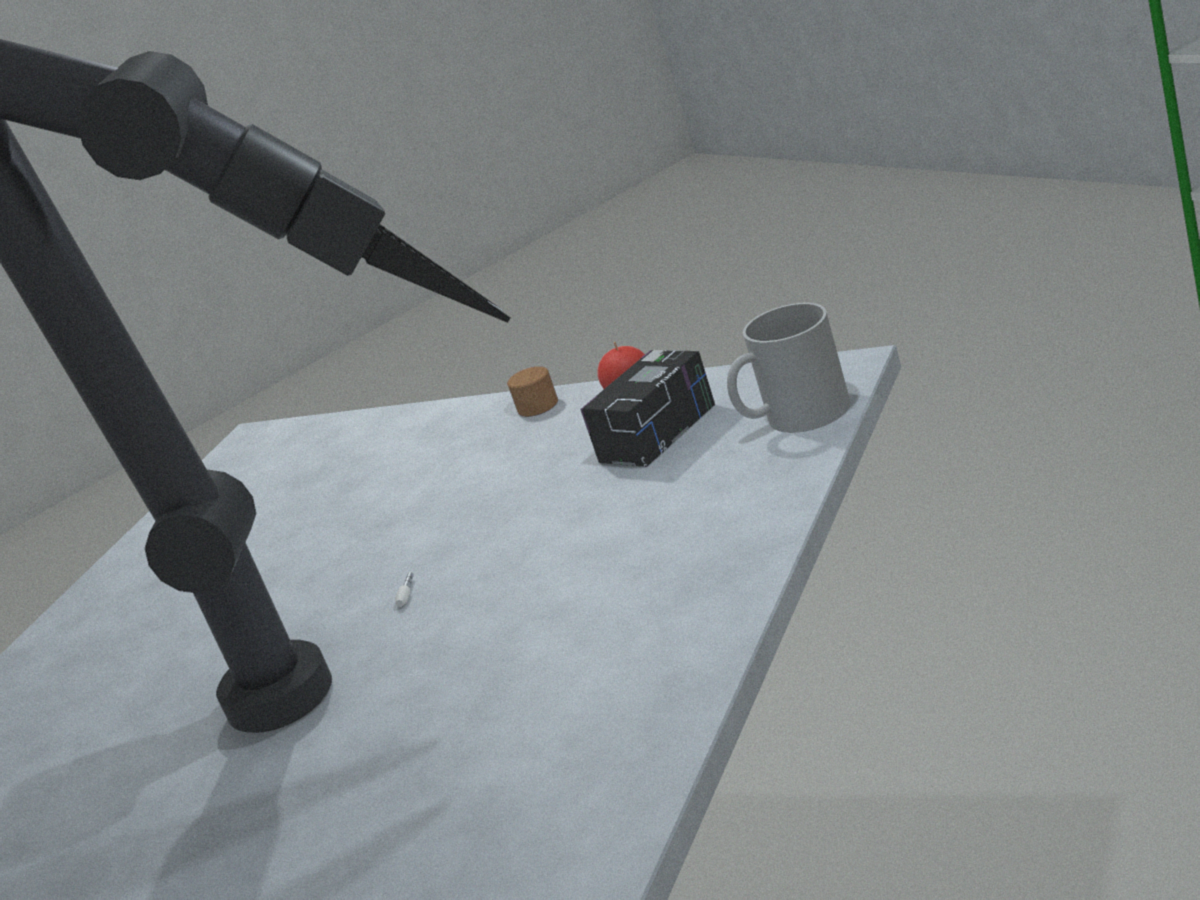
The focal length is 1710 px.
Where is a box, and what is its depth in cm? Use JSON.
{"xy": [648, 407], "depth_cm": 175.6}
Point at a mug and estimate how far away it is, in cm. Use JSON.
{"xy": [792, 369], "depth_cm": 169.3}
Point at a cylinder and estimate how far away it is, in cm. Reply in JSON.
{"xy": [532, 391], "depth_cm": 194.9}
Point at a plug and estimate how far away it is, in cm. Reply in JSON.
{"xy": [404, 591], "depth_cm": 165.9}
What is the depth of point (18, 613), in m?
4.100
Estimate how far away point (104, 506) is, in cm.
454.0
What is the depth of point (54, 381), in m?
4.595
